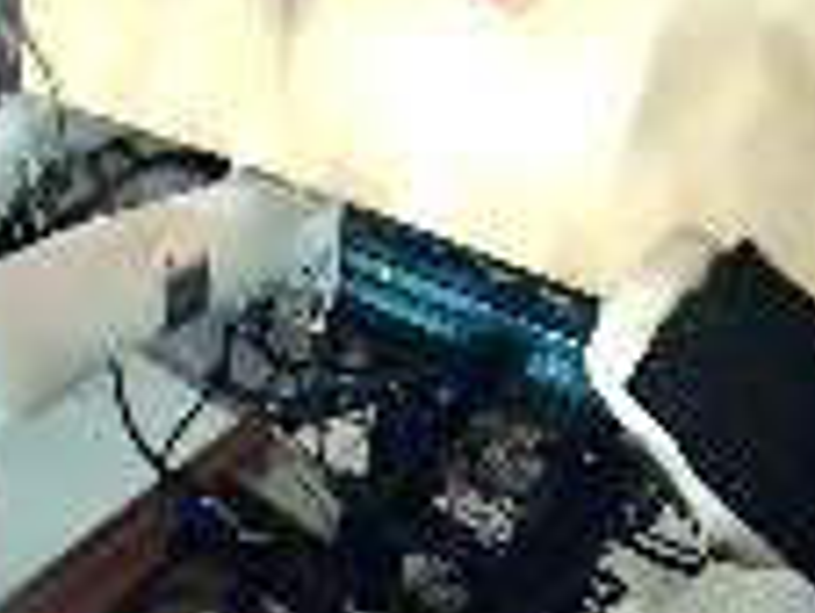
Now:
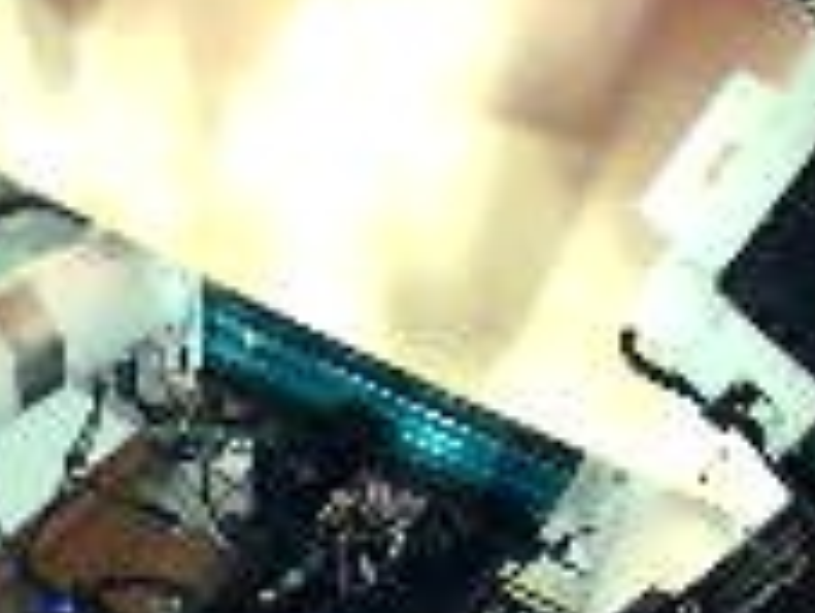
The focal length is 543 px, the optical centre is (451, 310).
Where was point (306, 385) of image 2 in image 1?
[438, 319]
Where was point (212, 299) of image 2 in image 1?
[349, 236]
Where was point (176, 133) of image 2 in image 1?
[325, 66]
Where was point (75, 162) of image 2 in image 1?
[217, 107]
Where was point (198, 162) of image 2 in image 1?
[346, 91]
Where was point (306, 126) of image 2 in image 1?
[456, 45]
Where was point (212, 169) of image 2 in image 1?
[361, 96]
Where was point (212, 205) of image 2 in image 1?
[360, 131]
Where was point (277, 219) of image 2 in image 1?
[426, 138]
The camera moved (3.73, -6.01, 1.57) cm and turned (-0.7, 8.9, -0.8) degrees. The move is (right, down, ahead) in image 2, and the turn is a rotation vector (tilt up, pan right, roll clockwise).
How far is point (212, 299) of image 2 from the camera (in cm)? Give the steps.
Same point in image 1: (349, 236)
Lens distortion: too large to triangulate
Depth ~ 41.9 cm
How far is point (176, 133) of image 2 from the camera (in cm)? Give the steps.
Same point in image 1: (325, 66)
Lens distortion: too large to triangulate
Depth ~ 31.2 cm
